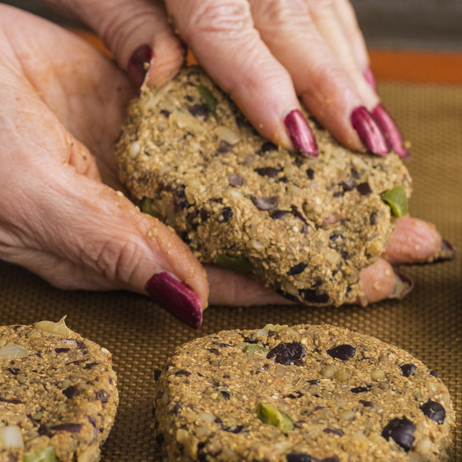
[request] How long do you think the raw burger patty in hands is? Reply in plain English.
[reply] In the real world, the longest dimension of the raw burger patty in hands is about 89mm.
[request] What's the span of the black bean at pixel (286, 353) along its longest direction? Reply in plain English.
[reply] Lengthwise, the black bean at pixel (286, 353) comes in at around 11mm.
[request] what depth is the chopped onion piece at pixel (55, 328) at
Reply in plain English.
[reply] The camera is separated from the chopped onion piece at pixel (55, 328) by 248mm.
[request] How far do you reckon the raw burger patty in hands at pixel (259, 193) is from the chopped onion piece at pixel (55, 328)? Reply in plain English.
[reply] A straight line from the raw burger patty in hands at pixel (259, 193) to the chopped onion piece at pixel (55, 328) would be 75mm long.
